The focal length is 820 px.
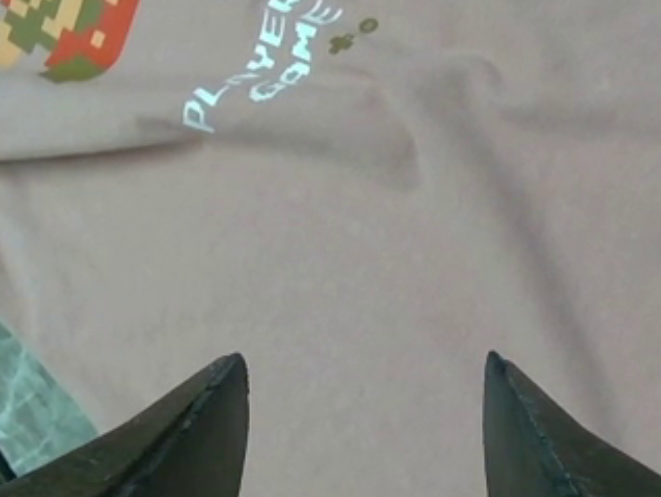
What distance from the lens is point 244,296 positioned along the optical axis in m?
0.334

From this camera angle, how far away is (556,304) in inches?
10.36

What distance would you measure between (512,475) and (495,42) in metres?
0.199

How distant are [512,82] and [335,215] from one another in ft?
0.270

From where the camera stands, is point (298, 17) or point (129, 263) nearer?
point (298, 17)

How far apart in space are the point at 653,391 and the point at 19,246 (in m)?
0.304

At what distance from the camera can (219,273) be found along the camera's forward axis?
341 mm

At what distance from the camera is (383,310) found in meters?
0.298

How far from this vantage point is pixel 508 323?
272 mm

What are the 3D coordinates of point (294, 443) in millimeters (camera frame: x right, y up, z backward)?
(-14, -76, -319)

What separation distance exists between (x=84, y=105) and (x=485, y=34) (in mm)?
186

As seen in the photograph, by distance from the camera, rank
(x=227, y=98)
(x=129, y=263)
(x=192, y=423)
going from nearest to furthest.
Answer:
1. (x=192, y=423)
2. (x=227, y=98)
3. (x=129, y=263)

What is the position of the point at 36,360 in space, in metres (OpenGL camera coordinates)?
(-0.142, -0.055, -0.405)

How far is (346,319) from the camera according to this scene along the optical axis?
1.009ft

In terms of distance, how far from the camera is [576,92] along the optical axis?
261mm

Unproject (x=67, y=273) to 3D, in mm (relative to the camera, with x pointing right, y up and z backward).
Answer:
(-122, -12, -392)

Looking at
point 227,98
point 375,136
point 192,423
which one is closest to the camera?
point 192,423

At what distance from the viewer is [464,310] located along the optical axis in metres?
0.281

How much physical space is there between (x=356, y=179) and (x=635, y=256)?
106 millimetres

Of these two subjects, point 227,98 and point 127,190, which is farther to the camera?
point 127,190

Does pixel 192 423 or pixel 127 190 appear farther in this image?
pixel 127 190

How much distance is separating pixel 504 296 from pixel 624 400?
0.170 feet

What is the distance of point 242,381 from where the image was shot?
14.6 centimetres
